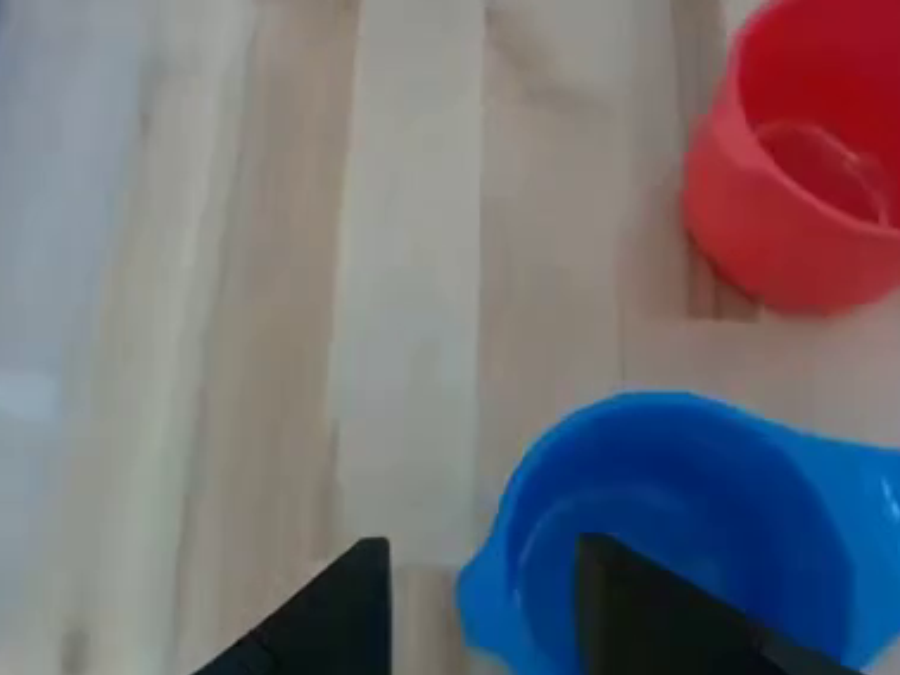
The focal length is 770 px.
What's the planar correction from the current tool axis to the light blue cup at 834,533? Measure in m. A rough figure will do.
right by 0.08 m, down by 0.02 m
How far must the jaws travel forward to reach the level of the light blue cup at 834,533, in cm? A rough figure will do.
5 cm
